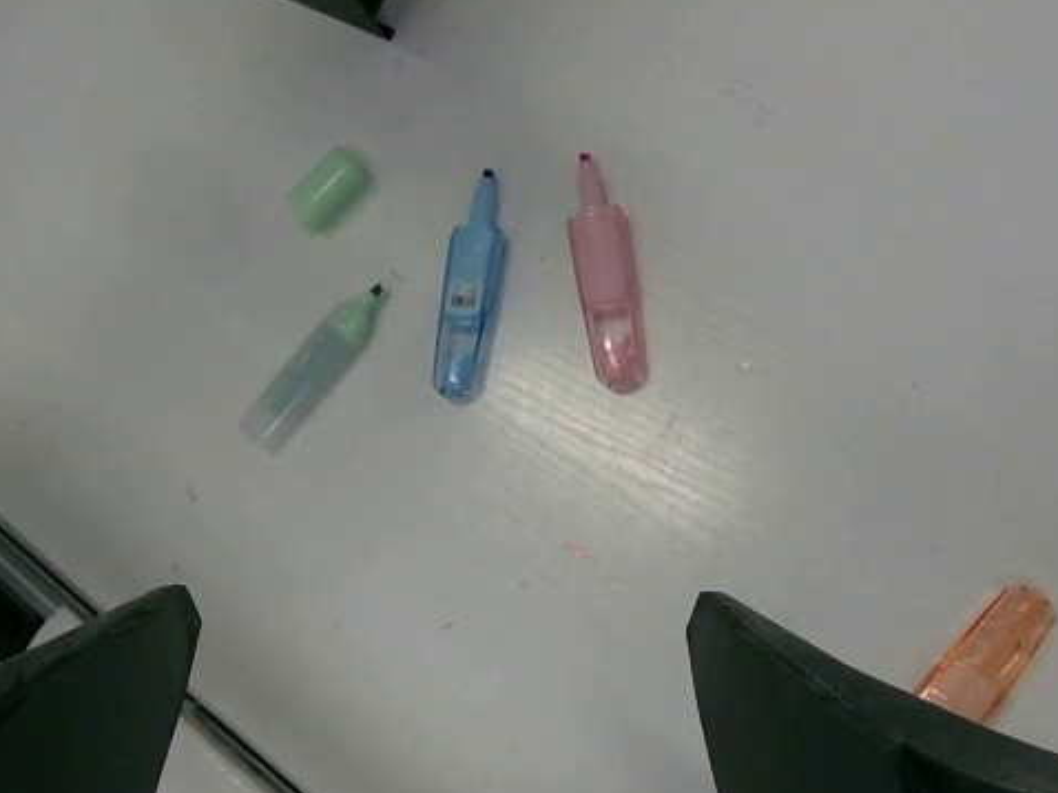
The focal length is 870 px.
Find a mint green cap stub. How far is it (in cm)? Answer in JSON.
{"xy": [341, 178], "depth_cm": 44.6}
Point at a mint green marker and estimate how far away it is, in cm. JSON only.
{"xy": [335, 344], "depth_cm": 44.3}
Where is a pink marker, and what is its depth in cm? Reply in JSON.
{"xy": [600, 238], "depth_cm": 39.3}
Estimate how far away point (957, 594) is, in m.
0.336
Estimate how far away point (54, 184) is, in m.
0.533
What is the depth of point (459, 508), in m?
0.414
